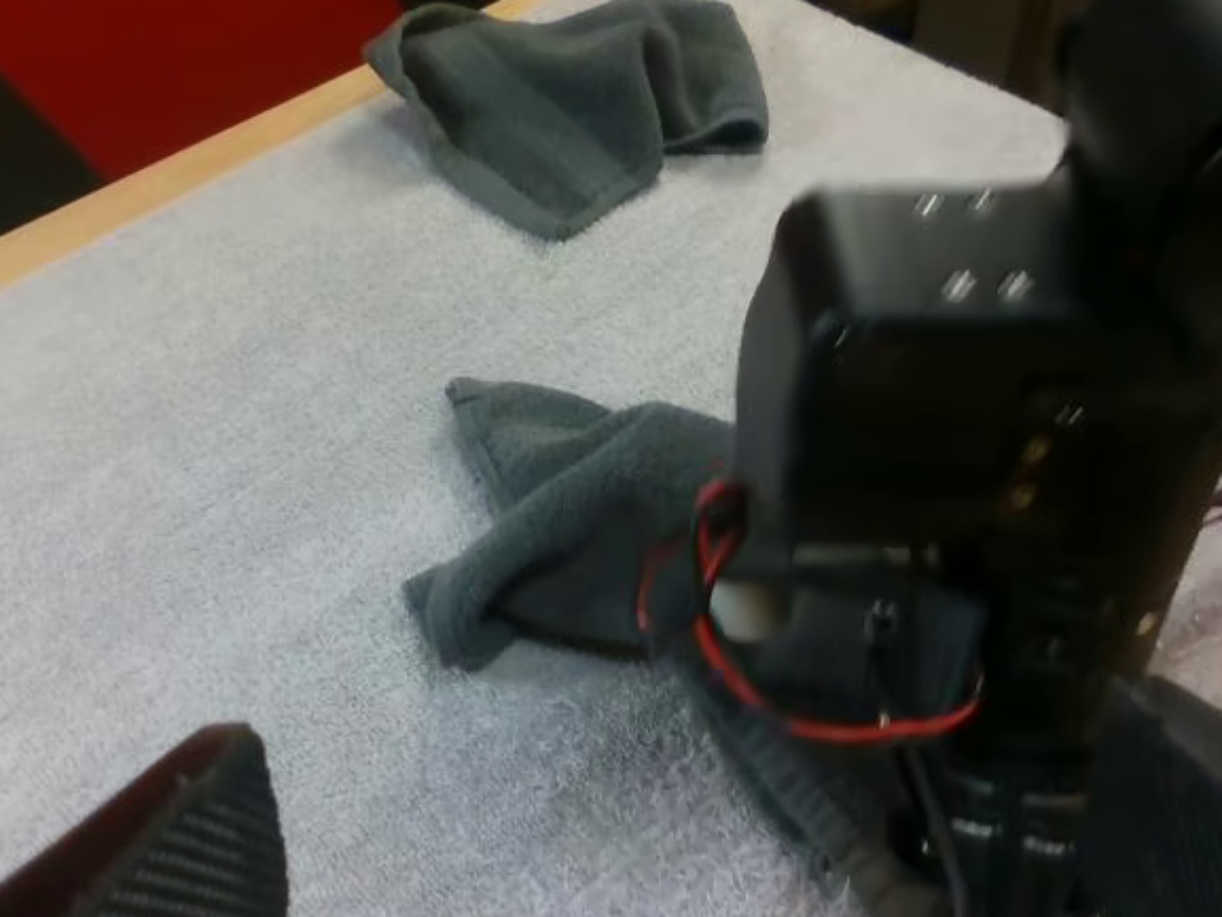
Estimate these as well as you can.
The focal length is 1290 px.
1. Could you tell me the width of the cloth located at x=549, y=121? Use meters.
0.181
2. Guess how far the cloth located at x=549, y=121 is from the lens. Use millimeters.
669
